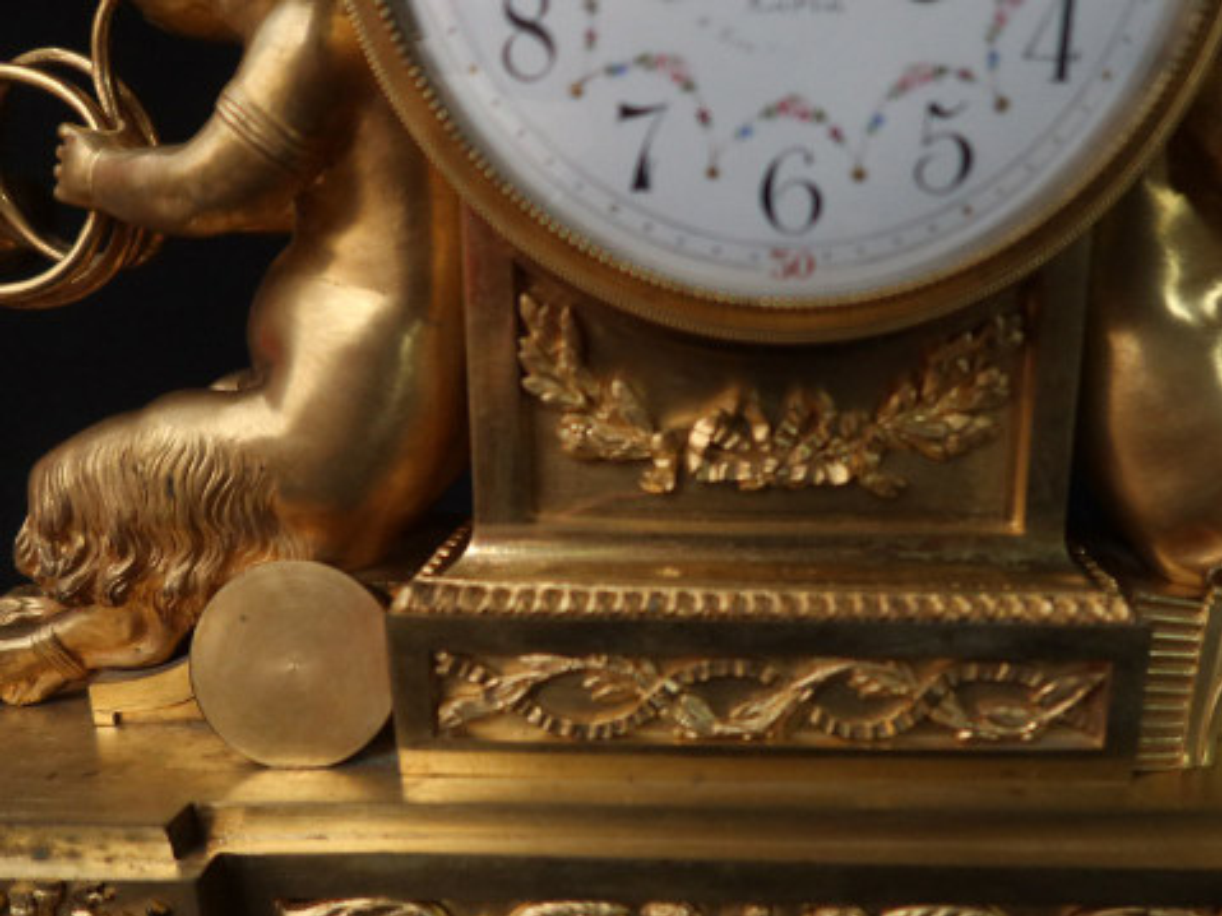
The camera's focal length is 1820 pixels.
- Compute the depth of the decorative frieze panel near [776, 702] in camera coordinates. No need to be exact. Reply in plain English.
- Along the camera's viewing axis, the decorative frieze panel near [776, 702] is 29 cm out.
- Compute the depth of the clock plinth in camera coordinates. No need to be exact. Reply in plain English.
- Along the camera's viewing axis, the clock plinth is 30 cm out.
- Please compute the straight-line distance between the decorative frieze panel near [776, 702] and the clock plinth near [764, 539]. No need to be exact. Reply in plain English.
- The clock plinth near [764, 539] lies at a distance from the decorative frieze panel near [776, 702] of about 3 cm.
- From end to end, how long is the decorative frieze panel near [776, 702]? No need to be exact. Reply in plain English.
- The overall length of the decorative frieze panel near [776, 702] works out to 11 cm.
